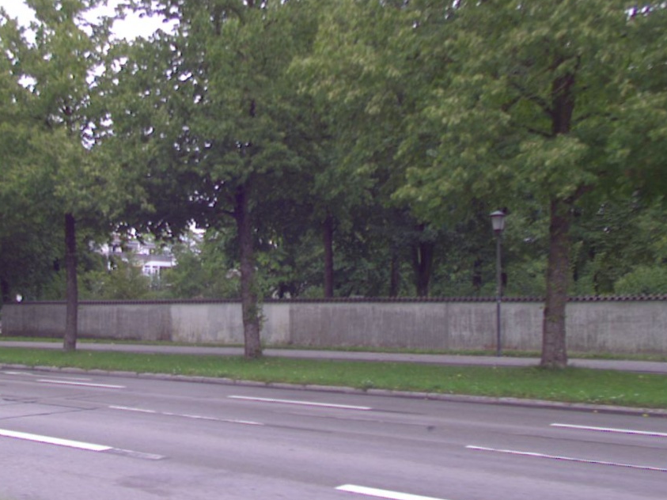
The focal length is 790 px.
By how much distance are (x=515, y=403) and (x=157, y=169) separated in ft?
32.7

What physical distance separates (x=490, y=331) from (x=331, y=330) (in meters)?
6.47

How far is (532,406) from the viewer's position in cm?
1497

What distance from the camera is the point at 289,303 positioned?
3455 cm

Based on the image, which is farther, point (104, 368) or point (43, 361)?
point (43, 361)

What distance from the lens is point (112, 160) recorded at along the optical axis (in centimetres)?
1985

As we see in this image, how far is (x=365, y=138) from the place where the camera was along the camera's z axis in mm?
20532

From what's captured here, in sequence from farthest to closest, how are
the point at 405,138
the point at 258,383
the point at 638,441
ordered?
the point at 405,138
the point at 258,383
the point at 638,441

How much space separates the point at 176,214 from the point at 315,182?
191 inches

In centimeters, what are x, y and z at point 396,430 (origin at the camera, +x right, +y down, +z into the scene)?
(80, 230, 1058)

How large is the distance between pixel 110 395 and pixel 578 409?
8.50m

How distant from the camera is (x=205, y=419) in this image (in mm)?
11046

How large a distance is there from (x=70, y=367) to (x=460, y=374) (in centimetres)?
1091

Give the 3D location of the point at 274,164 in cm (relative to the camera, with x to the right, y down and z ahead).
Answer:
(-148, -203, 1951)

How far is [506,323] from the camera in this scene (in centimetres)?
3004

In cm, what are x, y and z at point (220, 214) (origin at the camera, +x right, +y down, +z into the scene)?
(-343, -105, 2380)

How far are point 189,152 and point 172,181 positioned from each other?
1.04 meters

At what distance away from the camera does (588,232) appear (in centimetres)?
4528

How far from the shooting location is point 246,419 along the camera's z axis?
11413 millimetres

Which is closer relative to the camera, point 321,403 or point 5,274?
point 321,403

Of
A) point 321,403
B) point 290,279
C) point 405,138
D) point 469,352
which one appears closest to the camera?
point 321,403

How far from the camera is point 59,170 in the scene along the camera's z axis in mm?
22620

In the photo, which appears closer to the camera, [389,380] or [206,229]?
[389,380]
